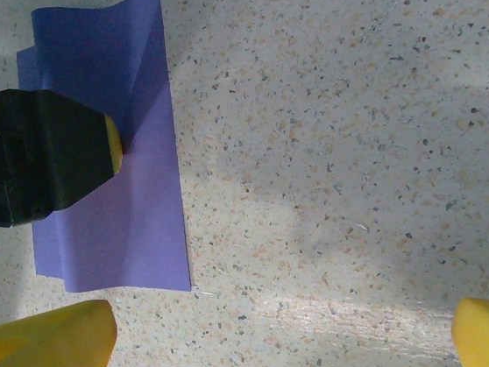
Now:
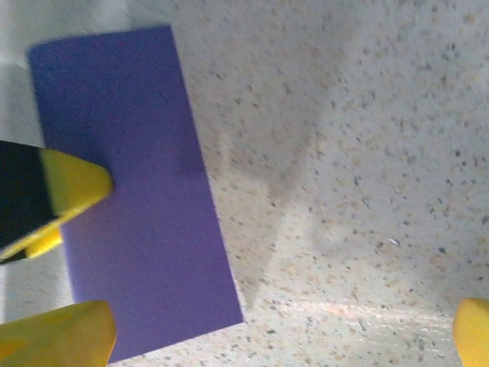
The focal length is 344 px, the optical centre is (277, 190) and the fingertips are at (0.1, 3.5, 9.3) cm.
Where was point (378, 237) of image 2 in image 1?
[348, 223]
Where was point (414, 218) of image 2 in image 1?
[382, 204]
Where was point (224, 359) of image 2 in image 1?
[195, 346]
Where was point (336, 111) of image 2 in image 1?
[311, 99]
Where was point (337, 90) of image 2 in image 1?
[313, 78]
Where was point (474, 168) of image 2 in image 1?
[440, 156]
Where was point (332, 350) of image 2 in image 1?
[302, 334]
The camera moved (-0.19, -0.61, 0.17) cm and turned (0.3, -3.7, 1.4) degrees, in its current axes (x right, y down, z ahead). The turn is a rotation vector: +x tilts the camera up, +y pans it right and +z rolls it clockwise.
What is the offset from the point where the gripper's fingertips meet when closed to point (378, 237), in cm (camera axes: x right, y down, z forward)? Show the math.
Same point in image 1: (348, 223)
Lens distortion: small
Without the rotation = (348, 223) rotated by (-0.3, 3.7, -1.4) degrees = (372, 223)
Parallax in y = 223 - 237 = -14 px
Pixels from centre = 223 - 190 = 33 px
Depth = (focal length · move down - pixels from centre · move ahead) / parallax = (344 · (-0.61) - 33 · 0.17) / (-14) = (-209.84 - 5.61) / (-14) = -215.45 / (-14) = 15.4 cm
Right of the camera = (x - centre x) · depth / focal length = (378 - 277) · 15.4 / 344 = 4.5 cm
Down from the camera = (y - centre y) · depth / focal length = (237 - 190) · 15.4 / 344 = 2.1 cm
From the fingertips = (right, down, depth) - fingertips = (4.5, 2.1, 15.4) - (0.1, 3.5, 9.3) = (4.4, -1.4, 6.1) cm
Would the fingertips close on that exact spot? no
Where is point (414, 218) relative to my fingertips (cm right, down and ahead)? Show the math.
Same point in image 1: (382, 204)
Lens distortion: small
Without the rotation = (382, 204) rotated by (-0.3, 3.7, -1.4) degrees = (407, 203)
Parallax in y = 203 - 218 = -15 px
Pixels from centre = 203 - 190 = 13 px
Depth = (focal length · move down - pixels from centre · move ahead) / parallax = (344 · (-0.61) - 13 · 0.17) / (-15) = (-209.84 - 2.21) / (-15) = -212.05 / (-15) = 14.1 cm
Right of the camera = (x - centre x) · depth / focal length = (414 - 277) · 14.1 / 344 = 5.6 cm
Down from the camera = (y - centre y) · depth / focal length = (218 - 190) · 14.1 / 344 = 1.1 cm
From the fingertips = (right, down, depth) - fingertips = (5.6, 1.1, 14.1) - (0.1, 3.5, 9.3) = (5.5, -2.4, 4.8) cm
Would the fingertips close on that exact spot? no
